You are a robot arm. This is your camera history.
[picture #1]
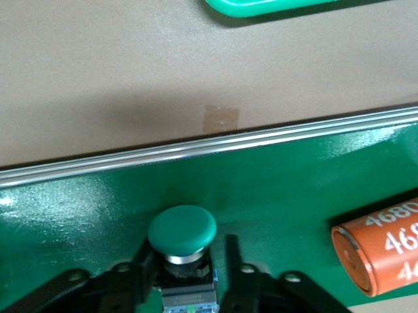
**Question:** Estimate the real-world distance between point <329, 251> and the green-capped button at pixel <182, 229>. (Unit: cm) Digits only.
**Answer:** 11

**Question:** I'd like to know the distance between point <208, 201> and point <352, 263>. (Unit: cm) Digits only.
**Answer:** 10

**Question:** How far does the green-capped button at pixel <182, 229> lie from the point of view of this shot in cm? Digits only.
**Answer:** 14

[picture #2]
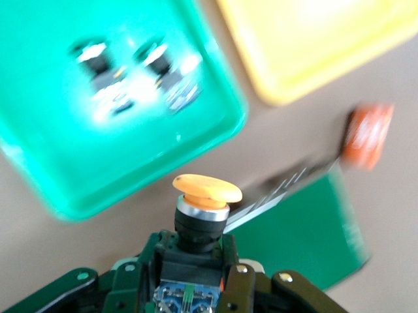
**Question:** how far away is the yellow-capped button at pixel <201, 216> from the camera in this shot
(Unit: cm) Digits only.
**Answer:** 13

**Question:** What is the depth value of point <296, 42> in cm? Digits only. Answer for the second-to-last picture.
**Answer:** 20

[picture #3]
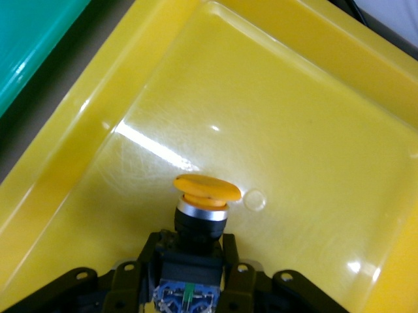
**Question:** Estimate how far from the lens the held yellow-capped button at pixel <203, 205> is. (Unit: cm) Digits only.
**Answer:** 13

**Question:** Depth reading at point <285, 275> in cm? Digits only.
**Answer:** 11

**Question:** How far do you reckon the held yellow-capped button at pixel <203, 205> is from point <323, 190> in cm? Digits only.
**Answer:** 10

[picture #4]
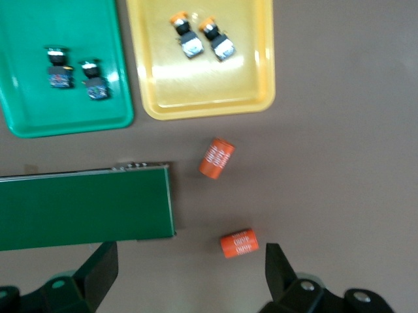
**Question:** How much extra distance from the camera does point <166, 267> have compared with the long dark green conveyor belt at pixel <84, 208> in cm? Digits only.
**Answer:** 12

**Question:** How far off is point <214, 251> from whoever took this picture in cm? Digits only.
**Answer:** 62

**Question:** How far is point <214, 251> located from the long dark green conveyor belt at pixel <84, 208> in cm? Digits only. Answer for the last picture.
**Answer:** 31

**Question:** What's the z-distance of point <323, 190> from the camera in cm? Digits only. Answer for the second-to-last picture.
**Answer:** 18

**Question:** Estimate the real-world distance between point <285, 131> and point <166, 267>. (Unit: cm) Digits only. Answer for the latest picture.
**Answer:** 43

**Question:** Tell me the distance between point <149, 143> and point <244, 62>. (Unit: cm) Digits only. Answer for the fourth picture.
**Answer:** 26

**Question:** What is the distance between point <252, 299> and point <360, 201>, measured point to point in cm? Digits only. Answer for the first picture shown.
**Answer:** 12

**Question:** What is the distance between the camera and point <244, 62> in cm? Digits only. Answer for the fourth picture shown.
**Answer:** 52

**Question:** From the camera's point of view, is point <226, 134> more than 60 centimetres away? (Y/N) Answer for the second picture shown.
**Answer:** N

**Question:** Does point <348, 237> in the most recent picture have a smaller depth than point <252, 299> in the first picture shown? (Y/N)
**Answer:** N

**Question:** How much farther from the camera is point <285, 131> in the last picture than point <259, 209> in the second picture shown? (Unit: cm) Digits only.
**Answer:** 26

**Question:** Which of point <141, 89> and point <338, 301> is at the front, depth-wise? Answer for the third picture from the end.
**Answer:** point <141, 89>

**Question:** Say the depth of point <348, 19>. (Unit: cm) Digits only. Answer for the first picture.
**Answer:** 19

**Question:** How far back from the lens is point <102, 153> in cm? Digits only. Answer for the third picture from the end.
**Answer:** 31

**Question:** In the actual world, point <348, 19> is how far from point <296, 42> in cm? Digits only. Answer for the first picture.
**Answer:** 4

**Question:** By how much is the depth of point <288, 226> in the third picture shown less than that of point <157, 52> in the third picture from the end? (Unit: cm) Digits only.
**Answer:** 10

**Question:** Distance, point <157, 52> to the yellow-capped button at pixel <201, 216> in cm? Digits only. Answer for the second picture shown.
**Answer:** 22

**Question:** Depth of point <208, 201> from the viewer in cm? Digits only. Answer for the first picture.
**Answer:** 16

